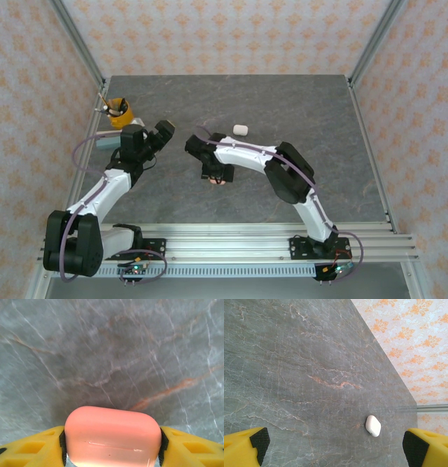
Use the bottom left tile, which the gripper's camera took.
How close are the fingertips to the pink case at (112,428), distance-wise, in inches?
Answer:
0.7 inches
